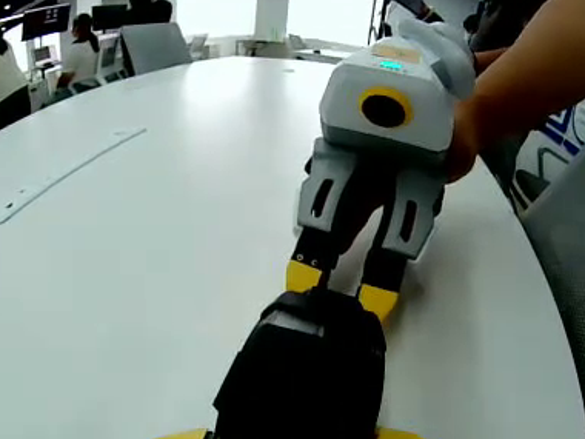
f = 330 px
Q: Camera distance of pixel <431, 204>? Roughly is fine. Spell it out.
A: seven inches
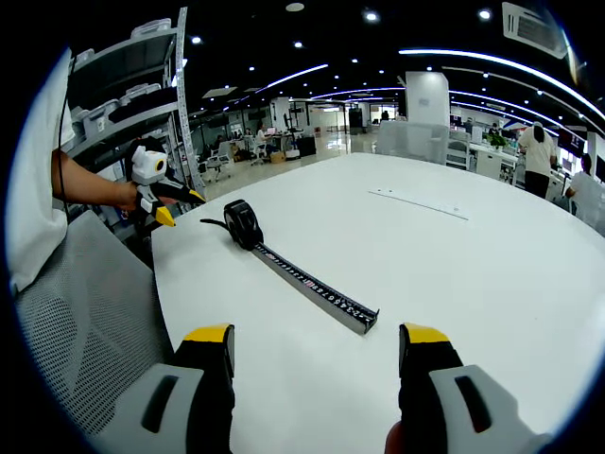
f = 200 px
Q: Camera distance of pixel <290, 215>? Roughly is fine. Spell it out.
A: nineteen inches
